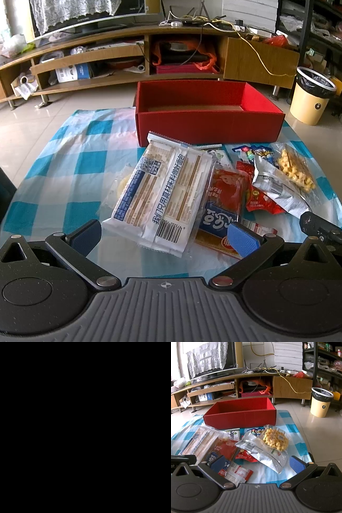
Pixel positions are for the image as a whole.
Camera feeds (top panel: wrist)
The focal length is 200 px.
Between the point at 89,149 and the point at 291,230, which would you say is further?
the point at 89,149

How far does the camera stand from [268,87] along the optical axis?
1133mm

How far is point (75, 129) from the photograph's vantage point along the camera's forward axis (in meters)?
0.39

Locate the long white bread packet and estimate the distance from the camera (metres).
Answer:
(160, 192), 0.217 metres

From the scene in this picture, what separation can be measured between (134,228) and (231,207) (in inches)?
4.88

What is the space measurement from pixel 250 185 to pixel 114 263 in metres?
0.21

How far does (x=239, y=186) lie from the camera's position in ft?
0.87

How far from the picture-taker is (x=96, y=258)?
0.22 metres

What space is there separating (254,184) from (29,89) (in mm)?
1351

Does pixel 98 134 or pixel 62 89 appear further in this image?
pixel 62 89

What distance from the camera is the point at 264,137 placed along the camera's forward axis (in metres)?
0.36

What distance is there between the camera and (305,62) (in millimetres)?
853

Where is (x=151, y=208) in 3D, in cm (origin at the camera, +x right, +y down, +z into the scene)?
(-2.1, 3.9, 20.5)

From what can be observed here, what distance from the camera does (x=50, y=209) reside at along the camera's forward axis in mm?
256

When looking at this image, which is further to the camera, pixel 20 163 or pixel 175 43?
pixel 175 43

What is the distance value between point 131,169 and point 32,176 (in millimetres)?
190

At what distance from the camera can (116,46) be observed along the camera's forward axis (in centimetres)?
79.2

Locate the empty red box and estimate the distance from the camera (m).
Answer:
(208, 115), 0.319 m

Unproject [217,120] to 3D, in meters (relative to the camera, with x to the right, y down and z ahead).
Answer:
(0.080, -0.088, 0.326)
